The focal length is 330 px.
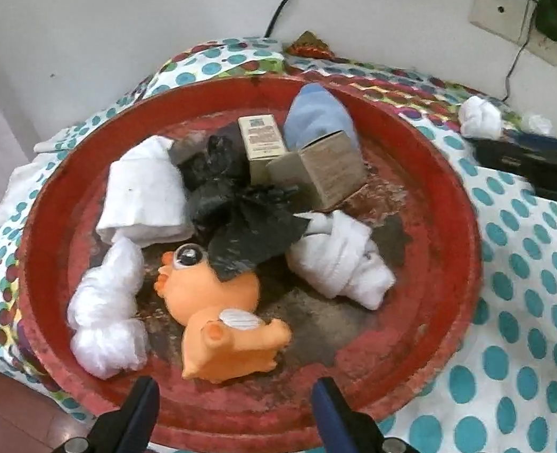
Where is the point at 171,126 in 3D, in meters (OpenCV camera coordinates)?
(-0.105, -0.106, 0.313)

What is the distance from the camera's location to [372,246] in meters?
0.191

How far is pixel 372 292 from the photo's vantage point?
0.602ft

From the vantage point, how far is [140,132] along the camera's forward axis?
11.59 inches

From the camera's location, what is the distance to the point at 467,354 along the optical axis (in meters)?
0.173

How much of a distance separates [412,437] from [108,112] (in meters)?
0.658

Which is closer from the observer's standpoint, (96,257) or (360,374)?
(360,374)

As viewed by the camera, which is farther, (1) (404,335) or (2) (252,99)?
(2) (252,99)

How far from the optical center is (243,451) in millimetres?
108

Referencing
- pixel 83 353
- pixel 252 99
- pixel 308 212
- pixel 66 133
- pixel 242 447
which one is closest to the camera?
pixel 242 447

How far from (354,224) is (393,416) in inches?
4.38

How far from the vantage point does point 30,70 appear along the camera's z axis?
0.496 meters

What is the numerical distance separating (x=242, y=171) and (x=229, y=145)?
22 mm

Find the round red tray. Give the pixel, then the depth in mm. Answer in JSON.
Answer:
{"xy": [426, 204], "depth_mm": 247}

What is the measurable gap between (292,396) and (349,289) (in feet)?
0.225

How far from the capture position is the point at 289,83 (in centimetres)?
30.6

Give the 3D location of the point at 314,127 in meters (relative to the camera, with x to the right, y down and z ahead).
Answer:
(0.029, -0.078, 0.249)

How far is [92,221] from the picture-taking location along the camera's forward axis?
234 millimetres
